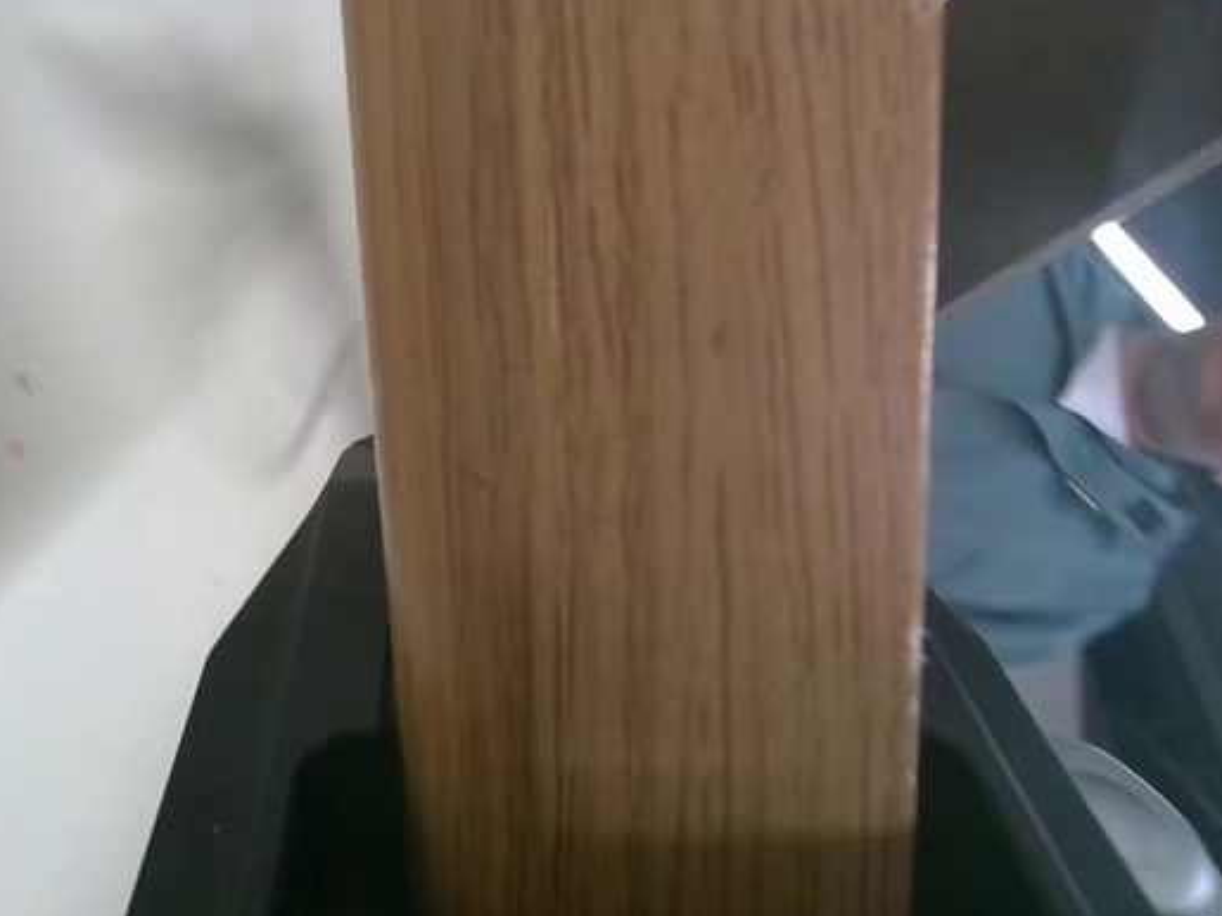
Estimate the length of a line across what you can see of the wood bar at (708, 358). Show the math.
Real span ≈ 3.1 cm
Edges: (373, 358), (926, 358)
Span in pixels = 926 − 373 = 553 px
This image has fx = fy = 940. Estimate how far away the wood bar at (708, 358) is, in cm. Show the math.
Depth = focal length × real span / span in pixels = 940 × 3.1 / 553 = 5.3 cm
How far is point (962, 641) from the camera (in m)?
0.066
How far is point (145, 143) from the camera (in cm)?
27.9
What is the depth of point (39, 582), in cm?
21.3
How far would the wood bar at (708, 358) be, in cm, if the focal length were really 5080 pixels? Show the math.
Depth = focal length × real span / span in pixels = 5080 × 3.1 / 553 = 28.5 cm
